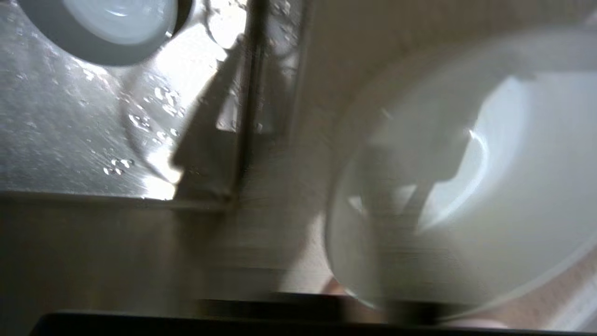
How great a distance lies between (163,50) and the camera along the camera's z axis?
302 millimetres

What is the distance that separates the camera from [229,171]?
0.360m

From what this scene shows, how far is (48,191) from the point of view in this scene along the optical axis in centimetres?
34.8

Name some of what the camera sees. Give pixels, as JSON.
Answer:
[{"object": "speckled counter", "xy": [280, 224]}, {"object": "bowl", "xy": [107, 27]}, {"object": "sink floor", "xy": [56, 130]}]

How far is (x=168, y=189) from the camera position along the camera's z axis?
1.183 feet

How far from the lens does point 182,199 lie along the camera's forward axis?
36.2 centimetres

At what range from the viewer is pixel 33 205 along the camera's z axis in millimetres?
346
